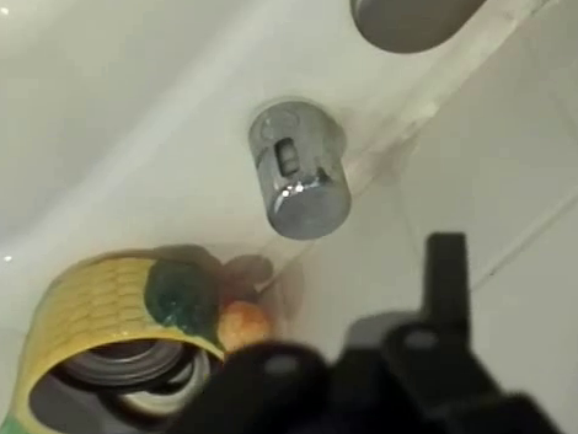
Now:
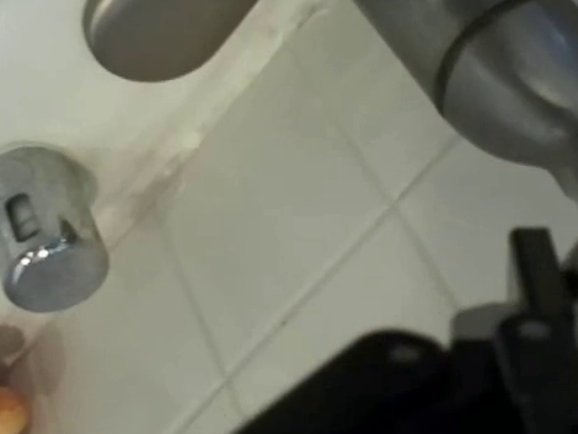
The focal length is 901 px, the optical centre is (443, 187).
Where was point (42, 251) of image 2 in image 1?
[299, 186]
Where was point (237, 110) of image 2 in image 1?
[471, 85]
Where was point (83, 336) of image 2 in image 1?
[320, 271]
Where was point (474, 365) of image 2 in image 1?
on the gripper
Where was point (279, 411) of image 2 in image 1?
on the gripper
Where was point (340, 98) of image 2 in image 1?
[562, 79]
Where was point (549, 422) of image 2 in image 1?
on the gripper
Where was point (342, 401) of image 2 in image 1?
on the gripper
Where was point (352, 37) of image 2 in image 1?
out of view
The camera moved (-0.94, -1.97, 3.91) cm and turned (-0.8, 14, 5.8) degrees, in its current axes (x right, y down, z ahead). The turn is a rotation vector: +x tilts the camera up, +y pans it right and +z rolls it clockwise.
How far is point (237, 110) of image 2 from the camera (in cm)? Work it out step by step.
Same point in image 1: (471, 85)
Lens distortion: small
Corrected for the turn = (471, 85) rotated by (0.8, -14, -5.8) degrees = (237, 79)
Parallax in y = 79 - 110 = -31 px
Pixels from centre = 79 - 187 = -108 px
Depth = (focal length * move down - pixels from centre * move ahead) / parallax = (901 * (-1.97) - (-108) * 3.91) / (-31) = (-1774.97 - (-422.28)) / (-31) = -1352.69 / (-31) = 43.6 cm
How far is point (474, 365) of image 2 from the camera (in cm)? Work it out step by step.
Same point in image 1: it moves with the camera, so can't triangulate
Depth: about 12.6 cm
